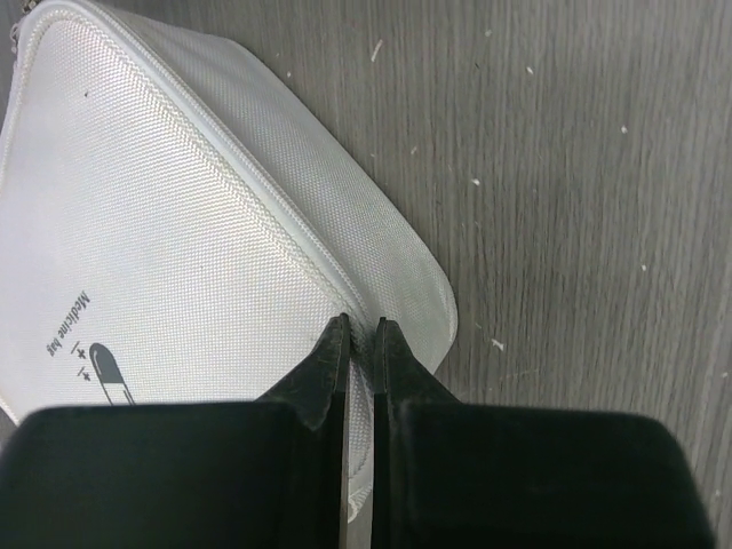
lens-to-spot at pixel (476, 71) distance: 19.0 centimetres
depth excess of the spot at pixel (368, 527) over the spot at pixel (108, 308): 9.9 centimetres
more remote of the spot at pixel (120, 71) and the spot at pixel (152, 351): the spot at pixel (152, 351)
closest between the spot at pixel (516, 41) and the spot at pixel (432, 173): the spot at pixel (516, 41)
